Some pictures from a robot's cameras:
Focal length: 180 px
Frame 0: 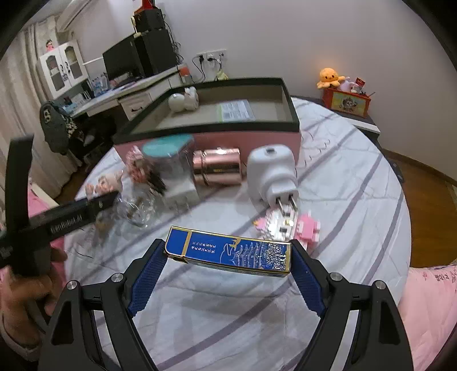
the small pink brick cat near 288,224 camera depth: 14 centimetres
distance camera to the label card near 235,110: 26 centimetres
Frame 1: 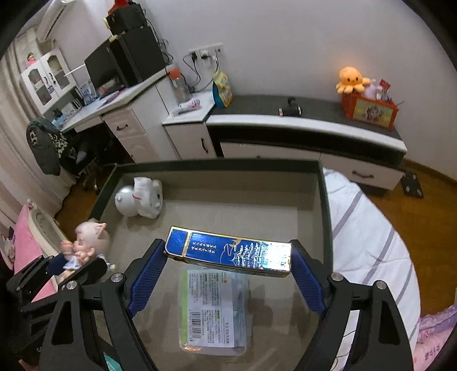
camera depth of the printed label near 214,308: 12 centimetres
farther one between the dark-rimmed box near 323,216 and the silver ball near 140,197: The silver ball
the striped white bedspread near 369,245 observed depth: 14 centimetres
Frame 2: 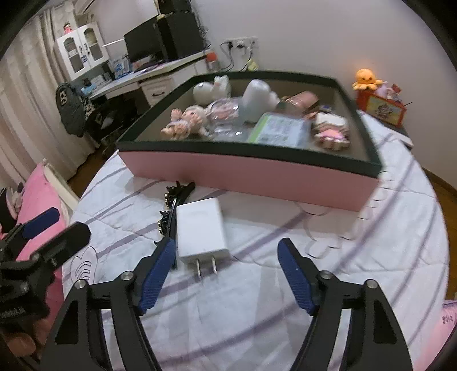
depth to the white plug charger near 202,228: 13 centimetres
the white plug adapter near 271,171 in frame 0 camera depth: 15 centimetres
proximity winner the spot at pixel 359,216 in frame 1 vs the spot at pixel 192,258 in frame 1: The spot at pixel 192,258 in frame 1
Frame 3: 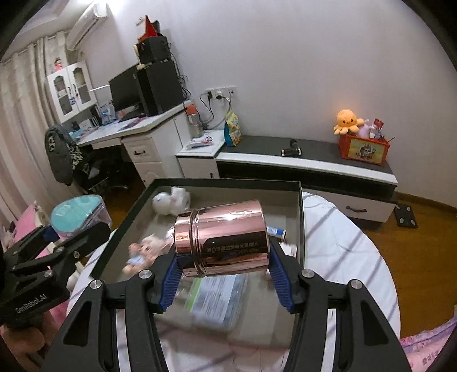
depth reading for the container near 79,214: 11 centimetres
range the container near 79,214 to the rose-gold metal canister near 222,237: 12 centimetres
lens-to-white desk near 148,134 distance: 93 centimetres
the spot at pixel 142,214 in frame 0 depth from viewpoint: 19 centimetres
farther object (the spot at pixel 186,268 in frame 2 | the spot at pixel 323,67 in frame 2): The spot at pixel 323,67 in frame 2
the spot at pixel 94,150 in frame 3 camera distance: 134 centimetres
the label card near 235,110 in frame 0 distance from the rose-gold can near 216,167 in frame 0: 13 centimetres
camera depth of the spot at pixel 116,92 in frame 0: 100 centimetres
